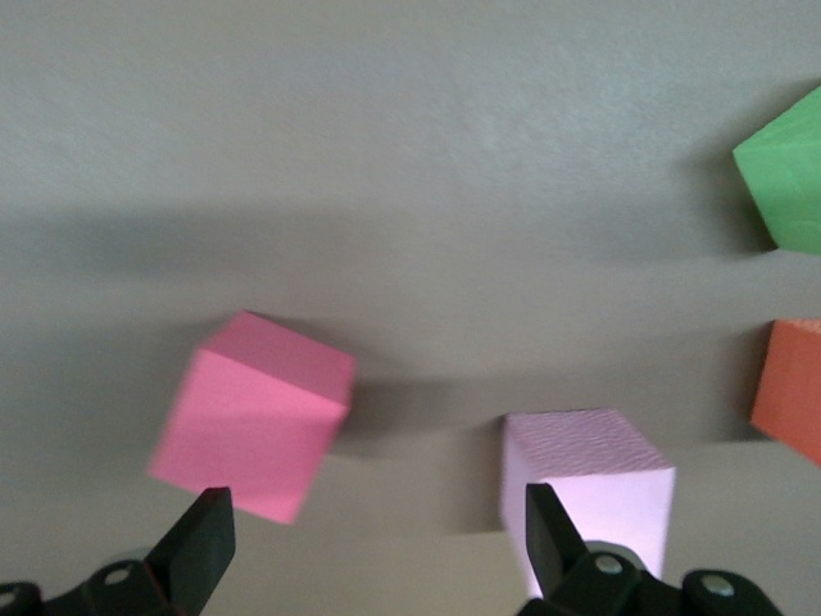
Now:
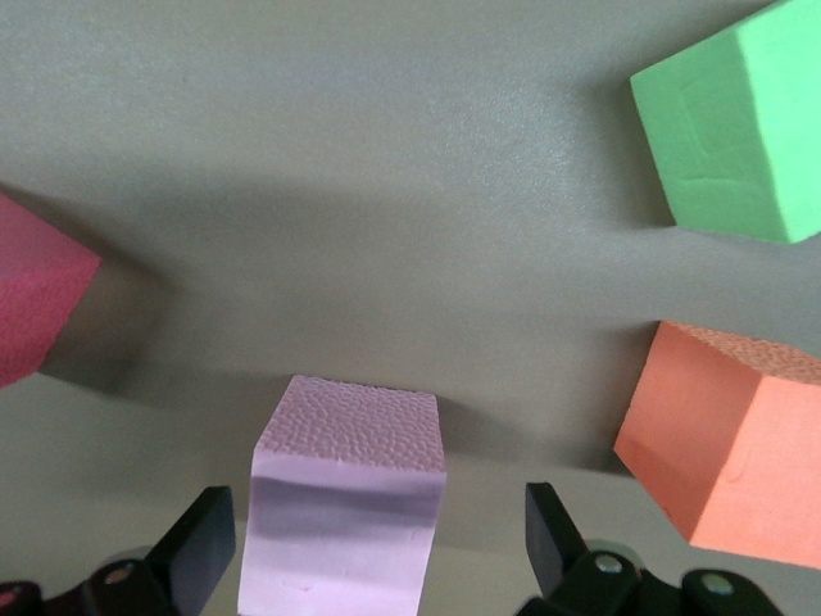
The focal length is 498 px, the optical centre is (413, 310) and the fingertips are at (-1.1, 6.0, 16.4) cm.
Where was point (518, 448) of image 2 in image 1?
[677, 435]
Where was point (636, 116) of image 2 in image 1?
[740, 179]
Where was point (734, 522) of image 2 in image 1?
out of view
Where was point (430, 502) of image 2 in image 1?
[661, 492]
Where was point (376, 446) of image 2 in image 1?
[609, 458]
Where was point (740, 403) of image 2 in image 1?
out of view
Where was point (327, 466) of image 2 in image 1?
[589, 480]
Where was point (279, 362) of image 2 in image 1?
[487, 409]
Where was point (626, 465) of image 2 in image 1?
[766, 434]
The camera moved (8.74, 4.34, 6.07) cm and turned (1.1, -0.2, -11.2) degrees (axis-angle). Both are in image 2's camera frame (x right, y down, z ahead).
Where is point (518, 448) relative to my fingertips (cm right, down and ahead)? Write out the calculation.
In image 1: (677, 435)
Lens distortion: small
Without the rotation = (677, 435) rotated by (-1.1, 0.2, 11.2) degrees = (650, 495)
Shift in x = 650 - 518 = 132 px
Pixels from centre = 650 - 413 = 237 px
Depth = (focal length × move right - pixels from centre × move ahead) / shift = (498 × 8.74 - 237 × 6.07) / 132 = (4352.52 - 1438.59) / 132 = 2913.93 / 132 = 22.1 cm
Right of the camera = (x - centre x) × depth / focal length = (518 - 413) × 22.1 / 498 = 4.7 cm
Down from the camera = (y - centre y) × depth / focal length = (448 - 310) × 22.1 / 498 = 6.1 cm
Offset = (right, down, depth) - fingertips = (4.7, 6.1, 22.1) - (-1.1, 6.0, 16.4) = (5.8, 0.1, 5.7) cm
Would the fingertips close on that exact spot? no
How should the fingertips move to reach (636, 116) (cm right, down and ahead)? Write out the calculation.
In image 1: (740, 179)
Lens distortion: small
Without the rotation = (740, 179) rotated by (-1.1, 0.2, 11.2) degrees = (760, 255)
Shift in y = 255 - 116 = 139 px
Pixels from centre = 255 - 310 = -55 px
Depth = (focal length × move down - pixels from centre × move ahead) / shift = (498 × 4.34 - (-55) × 6.07) / 139 = (2161.32 - (-333.85)) / 139 = 2495.17 / 139 = 18.0 cm
Right of the camera = (x - centre x) × depth / focal length = (636 - 413) × 18.0 / 498 = 8.1 cm
Down from the camera = (y - centre y) × depth / focal length = (116 - 310) × 18.0 / 498 = -7.0 cm
Offset = (right, down, depth) - fingertips = (8.1, -7.0, 18.0) - (-1.1, 6.0, 16.4) = (9.2, -13.0, 1.6) cm
Would the fingertips close on that exact spot? no
